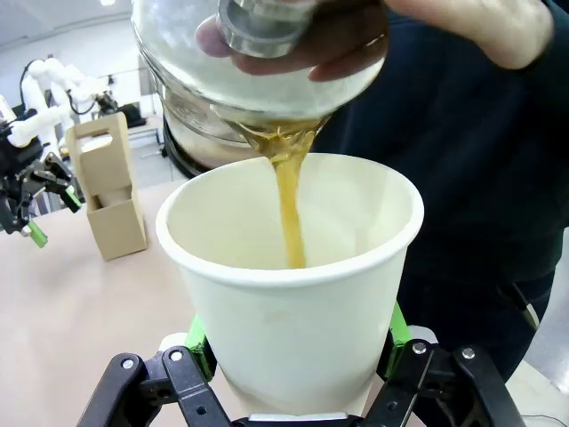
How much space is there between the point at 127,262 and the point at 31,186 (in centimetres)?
20.2

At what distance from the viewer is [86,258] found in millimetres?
506

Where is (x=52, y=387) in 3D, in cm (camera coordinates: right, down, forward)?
(-25.6, 18.3, 25.7)

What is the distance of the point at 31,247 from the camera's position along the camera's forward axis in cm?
54.6

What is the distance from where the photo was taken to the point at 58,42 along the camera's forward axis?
423.7 centimetres

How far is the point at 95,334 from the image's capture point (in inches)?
13.42

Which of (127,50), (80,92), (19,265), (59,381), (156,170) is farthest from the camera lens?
(127,50)

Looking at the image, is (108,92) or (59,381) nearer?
(59,381)

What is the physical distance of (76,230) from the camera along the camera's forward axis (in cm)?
60.4

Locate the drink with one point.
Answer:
[291,209]

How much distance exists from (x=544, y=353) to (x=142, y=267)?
1713 mm

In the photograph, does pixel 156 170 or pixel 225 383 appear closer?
pixel 225 383

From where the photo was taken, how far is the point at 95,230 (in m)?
0.47

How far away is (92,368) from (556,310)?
6.870 feet

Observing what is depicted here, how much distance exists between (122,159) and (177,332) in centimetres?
34.1

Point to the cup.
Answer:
[302,303]

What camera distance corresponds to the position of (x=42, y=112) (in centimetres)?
31.5

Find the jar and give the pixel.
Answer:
[258, 96]

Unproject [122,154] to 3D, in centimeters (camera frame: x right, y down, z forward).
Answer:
(-28.8, -11.9, 52.2)

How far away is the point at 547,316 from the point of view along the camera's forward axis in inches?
51.94
